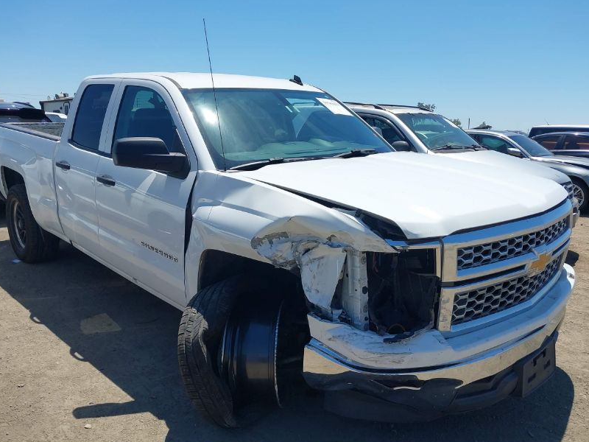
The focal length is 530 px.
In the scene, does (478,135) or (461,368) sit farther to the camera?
(478,135)

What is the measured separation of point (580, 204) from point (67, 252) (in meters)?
8.96

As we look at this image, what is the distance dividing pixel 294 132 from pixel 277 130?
16cm

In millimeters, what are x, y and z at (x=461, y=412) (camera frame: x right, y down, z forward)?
(810, 928, 2559)

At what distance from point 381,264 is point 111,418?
189 centimetres

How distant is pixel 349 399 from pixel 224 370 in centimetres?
75

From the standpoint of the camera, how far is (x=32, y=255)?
5834 millimetres

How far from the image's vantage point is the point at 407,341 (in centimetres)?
233

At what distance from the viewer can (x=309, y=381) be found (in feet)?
8.23

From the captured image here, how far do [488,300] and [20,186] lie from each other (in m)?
5.23

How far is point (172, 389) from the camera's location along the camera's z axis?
3423 mm

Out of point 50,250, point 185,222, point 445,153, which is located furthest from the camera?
point 445,153

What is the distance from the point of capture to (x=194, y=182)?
3162 millimetres

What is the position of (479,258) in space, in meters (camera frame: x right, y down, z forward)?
(0.86, 0.17, 2.45)

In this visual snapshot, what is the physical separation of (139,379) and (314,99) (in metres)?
2.51

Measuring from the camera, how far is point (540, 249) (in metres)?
2.73

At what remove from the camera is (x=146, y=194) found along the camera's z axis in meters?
3.51

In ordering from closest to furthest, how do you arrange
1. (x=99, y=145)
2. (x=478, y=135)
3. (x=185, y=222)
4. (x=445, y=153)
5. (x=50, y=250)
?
(x=185, y=222) → (x=99, y=145) → (x=50, y=250) → (x=445, y=153) → (x=478, y=135)

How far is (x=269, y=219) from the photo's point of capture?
8.59 ft

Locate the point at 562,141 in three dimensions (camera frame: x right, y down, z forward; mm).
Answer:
(6616, -1957, 13159)

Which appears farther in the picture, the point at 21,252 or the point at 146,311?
the point at 21,252

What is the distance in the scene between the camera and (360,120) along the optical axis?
4.45 metres

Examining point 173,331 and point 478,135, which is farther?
point 478,135
